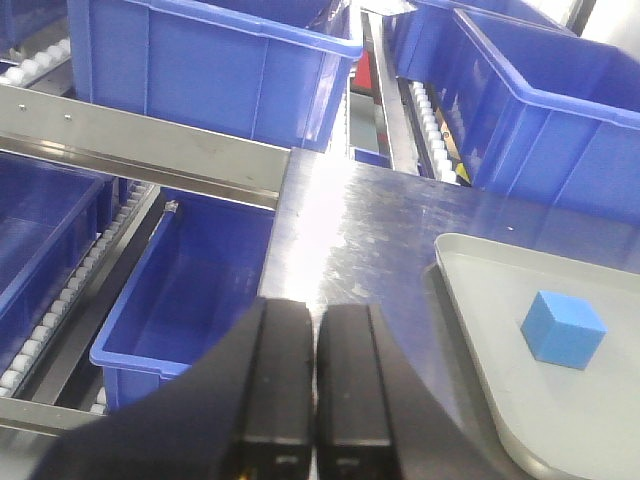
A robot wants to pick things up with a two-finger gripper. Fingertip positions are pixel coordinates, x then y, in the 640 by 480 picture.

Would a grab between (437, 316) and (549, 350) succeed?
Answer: No

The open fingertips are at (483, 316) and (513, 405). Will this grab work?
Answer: No

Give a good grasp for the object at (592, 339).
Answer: [[499, 328], [612, 364]]

